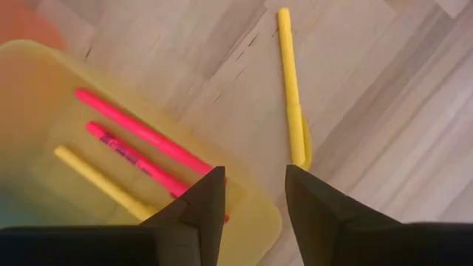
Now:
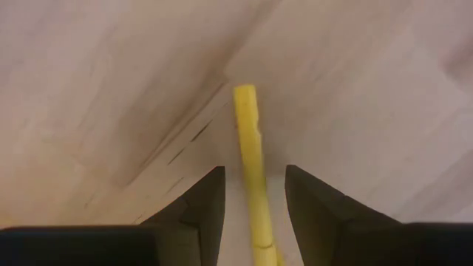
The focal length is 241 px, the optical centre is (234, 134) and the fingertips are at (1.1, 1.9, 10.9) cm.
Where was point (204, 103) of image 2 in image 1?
[255, 22]
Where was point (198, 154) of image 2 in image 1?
[252, 55]
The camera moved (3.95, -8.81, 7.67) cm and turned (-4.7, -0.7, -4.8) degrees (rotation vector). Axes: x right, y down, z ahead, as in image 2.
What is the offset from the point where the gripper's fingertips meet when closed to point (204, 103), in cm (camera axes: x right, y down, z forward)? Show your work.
In image 1: (255, 22)
Lens distortion: small
Without the rotation = (255, 22) rotated by (4.7, 0.7, 4.8) degrees = (270, -1)
Shift in y = -1 - 103 = -104 px
Pixels from centre = -1 - 134 = -135 px
Depth = (focal length * move down - pixels from centre * move ahead) / shift = (241 * (-8.81) - (-135) * 7.67) / (-104) = (-2123.21 - (-1035.45)) / (-104) = -1087.76 / (-104) = 10.5 cm
Right of the camera = (x - centre x) * depth / focal length = (204 - 234) * 10.5 / 241 = -1.3 cm
Down from the camera = (y - centre y) * depth / focal length = (103 - 134) * 10.5 / 241 = -1.4 cm
From the fingertips = (right, down, depth) - fingertips = (-1.3, -1.4, 10.5) - (1.1, 1.9, 10.9) = (-2.4, -3.3, -0.4) cm
If I closed now, would that point be between the fingertips? no
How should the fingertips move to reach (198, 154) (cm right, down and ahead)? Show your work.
In image 1: (252, 55)
Lens distortion: small
Without the rotation = (252, 55) rotated by (4.7, 0.7, 4.8) degrees = (263, 34)
Shift in y = 34 - 154 = -120 px
Pixels from centre = 34 - 134 = -100 px
Depth = (focal length * move down - pixels from centre * move ahead) / shift = (241 * (-8.81) - (-100) * 7.67) / (-120) = (-2123.21 - (-767)) / (-120) = -1356.21 / (-120) = 11.3 cm
Right of the camera = (x - centre x) * depth / focal length = (198 - 234) * 11.3 / 241 = -1.7 cm
Down from the camera = (y - centre y) * depth / focal length = (154 - 134) * 11.3 / 241 = 0.9 cm
From the fingertips = (right, down, depth) - fingertips = (-1.7, 0.9, 11.3) - (1.1, 1.9, 10.9) = (-2.8, -1.0, 0.4) cm
If I closed now, would that point be between the fingertips? maybe
